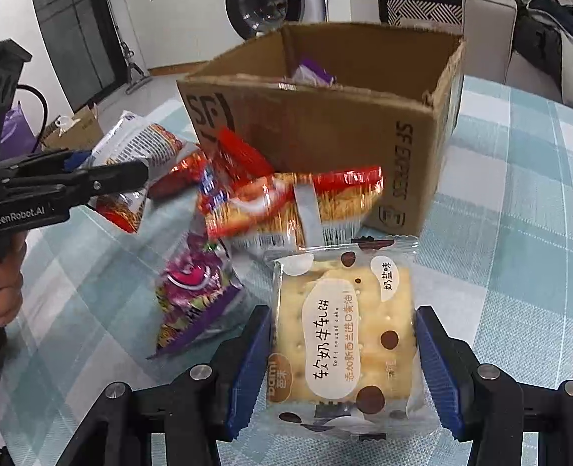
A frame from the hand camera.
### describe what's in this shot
A black gripper is at a packet of round tan biscuits on a light tabletop, with red and purple snack packets and a cardboard box behind it and another robot arm holding a packet on the left.

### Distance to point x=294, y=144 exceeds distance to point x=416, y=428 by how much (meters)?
approximately 0.098 metres

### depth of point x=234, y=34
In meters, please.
approximately 1.831 metres

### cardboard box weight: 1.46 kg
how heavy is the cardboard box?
1.46 kg

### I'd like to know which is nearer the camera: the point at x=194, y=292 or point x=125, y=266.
the point at x=194, y=292

